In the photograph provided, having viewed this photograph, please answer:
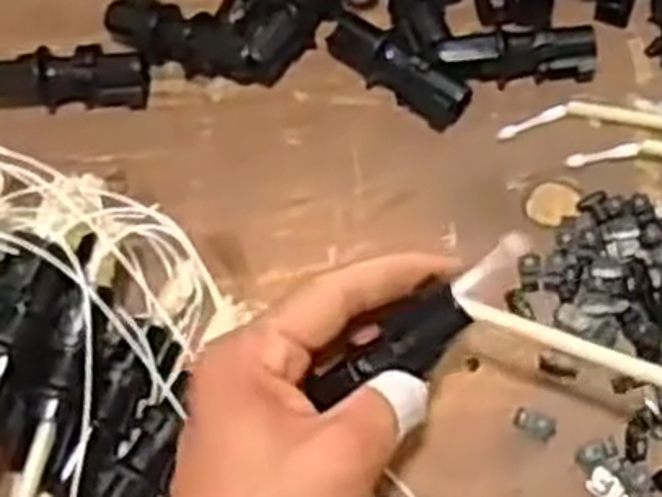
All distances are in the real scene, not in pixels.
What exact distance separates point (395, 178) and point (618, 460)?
14.3 centimetres

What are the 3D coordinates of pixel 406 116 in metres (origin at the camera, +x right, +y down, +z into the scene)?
(0.032, -0.055, 0.464)

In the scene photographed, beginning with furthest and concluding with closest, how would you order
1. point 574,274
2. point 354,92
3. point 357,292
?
point 354,92 → point 574,274 → point 357,292

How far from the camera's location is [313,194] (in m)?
0.46

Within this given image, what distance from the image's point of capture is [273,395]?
34.6 centimetres

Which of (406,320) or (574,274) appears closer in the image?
(406,320)

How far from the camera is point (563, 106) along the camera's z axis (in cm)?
45.0

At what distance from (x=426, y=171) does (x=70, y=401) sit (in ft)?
0.52

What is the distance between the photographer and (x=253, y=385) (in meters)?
0.34

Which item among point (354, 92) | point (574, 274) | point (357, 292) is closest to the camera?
point (357, 292)

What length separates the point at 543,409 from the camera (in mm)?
414

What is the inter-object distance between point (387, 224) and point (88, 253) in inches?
4.46

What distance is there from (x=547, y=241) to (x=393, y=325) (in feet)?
0.32

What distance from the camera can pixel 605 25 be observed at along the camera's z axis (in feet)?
1.51

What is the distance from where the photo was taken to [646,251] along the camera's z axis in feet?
1.39

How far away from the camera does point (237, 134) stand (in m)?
0.47

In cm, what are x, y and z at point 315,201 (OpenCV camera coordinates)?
(-0.6, -1.9, 45.9)

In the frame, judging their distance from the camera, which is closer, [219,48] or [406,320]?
[406,320]

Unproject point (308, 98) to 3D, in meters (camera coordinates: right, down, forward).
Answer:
(-0.009, -0.064, 0.475)

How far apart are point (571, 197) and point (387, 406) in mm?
139

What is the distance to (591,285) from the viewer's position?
1.391ft

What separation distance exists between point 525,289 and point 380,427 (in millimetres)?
113
